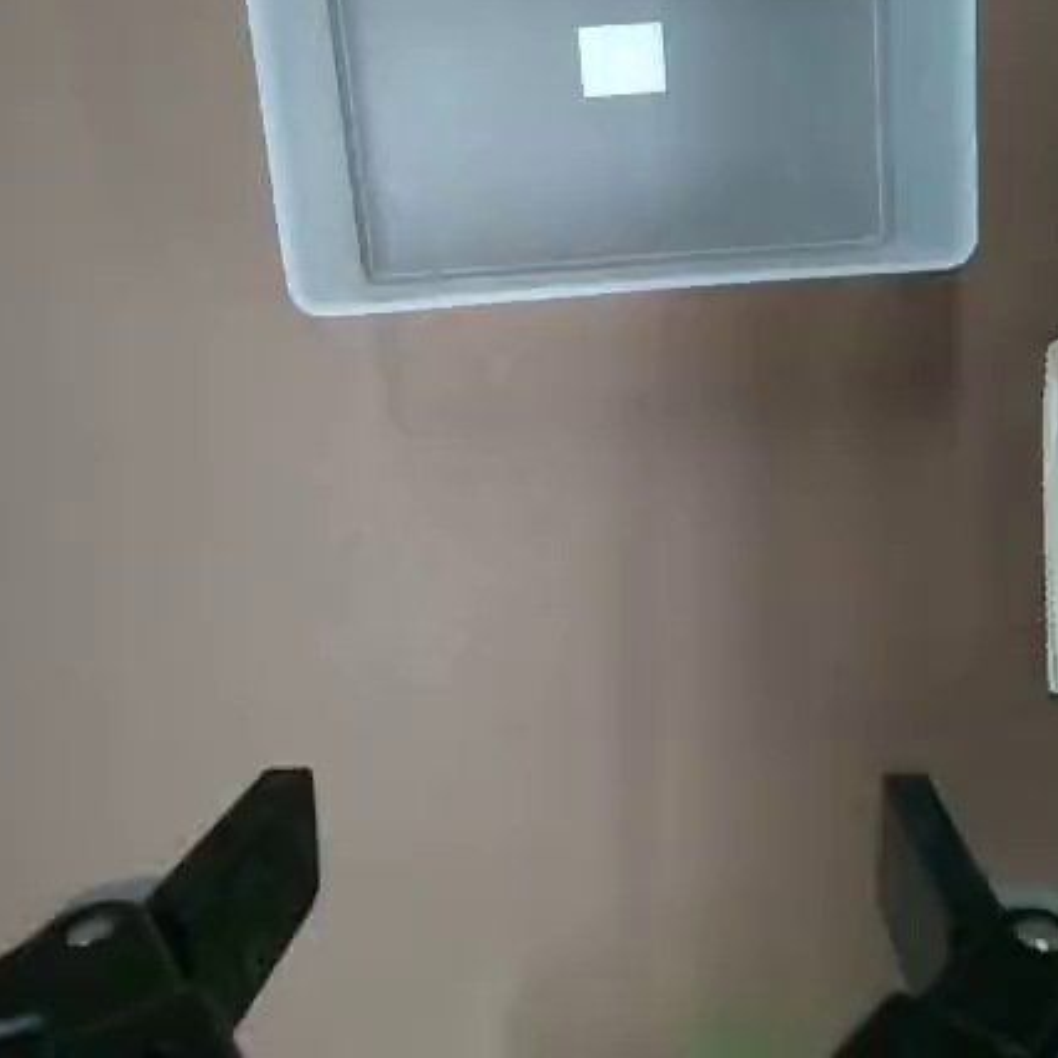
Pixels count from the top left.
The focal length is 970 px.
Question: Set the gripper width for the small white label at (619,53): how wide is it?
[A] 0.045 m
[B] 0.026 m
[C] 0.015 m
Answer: [A]

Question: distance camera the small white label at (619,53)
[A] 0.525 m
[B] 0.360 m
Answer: [A]

